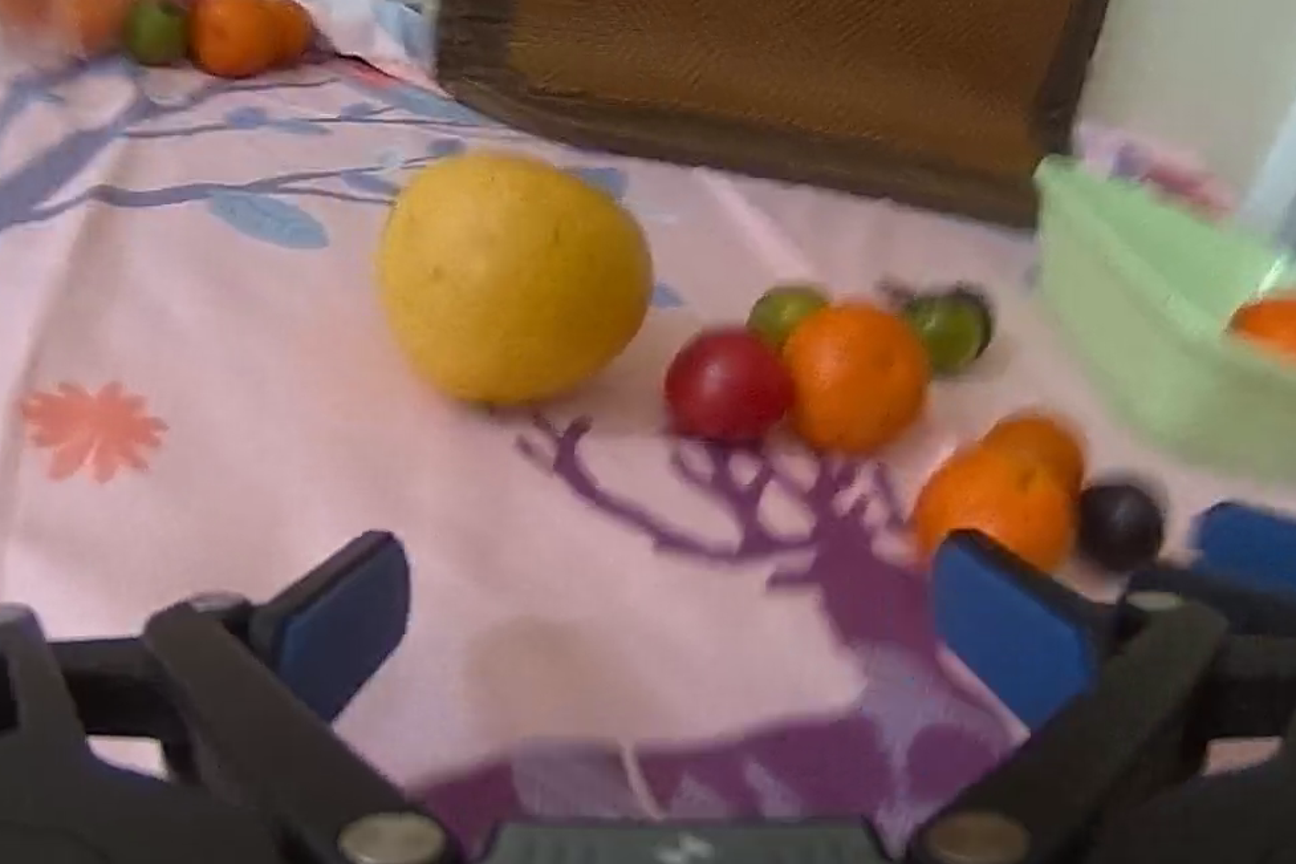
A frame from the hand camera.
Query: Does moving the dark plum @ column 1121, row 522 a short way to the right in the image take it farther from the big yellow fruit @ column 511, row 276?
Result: yes
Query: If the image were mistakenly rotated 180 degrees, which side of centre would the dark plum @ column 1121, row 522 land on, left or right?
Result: left
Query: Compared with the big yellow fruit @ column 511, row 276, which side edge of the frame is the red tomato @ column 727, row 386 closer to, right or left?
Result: right
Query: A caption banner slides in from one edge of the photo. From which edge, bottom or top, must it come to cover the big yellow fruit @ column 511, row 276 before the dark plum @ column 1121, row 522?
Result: top
